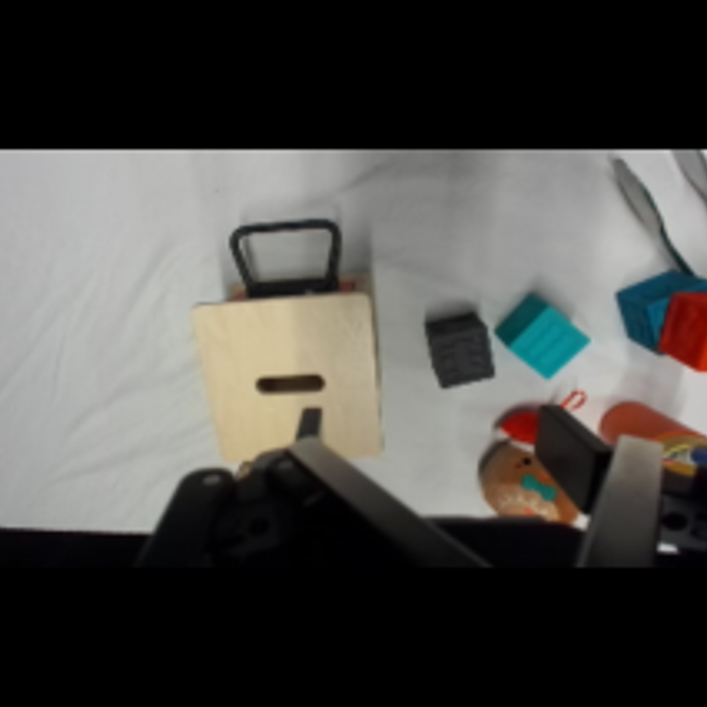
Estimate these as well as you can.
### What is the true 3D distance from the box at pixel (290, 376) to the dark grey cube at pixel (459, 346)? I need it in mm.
170

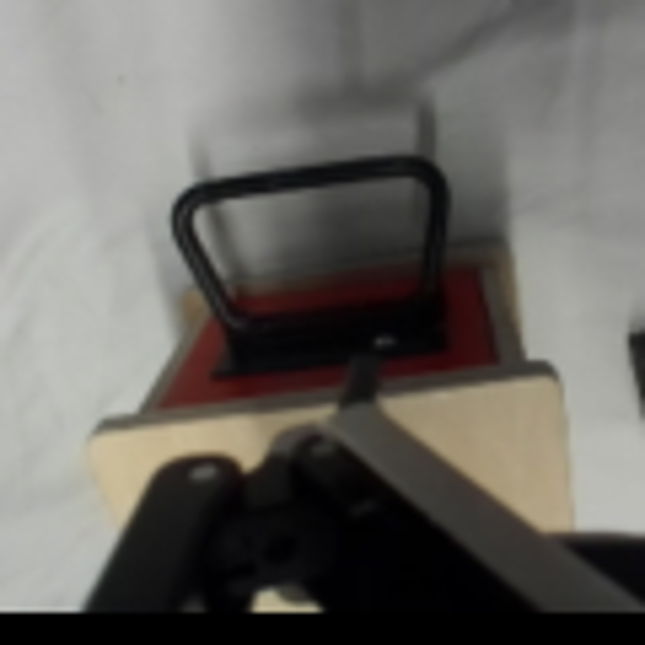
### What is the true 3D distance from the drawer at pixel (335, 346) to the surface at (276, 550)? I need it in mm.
141

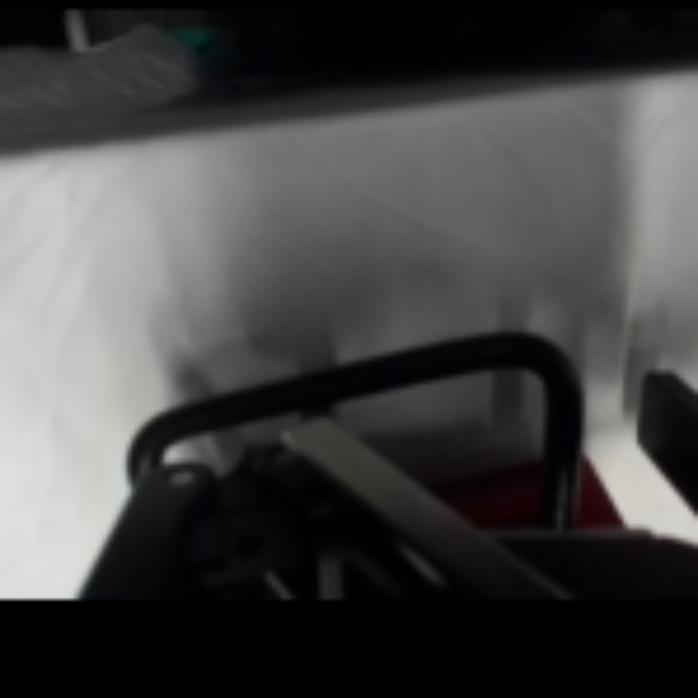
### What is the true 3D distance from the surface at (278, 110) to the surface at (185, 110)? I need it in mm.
25

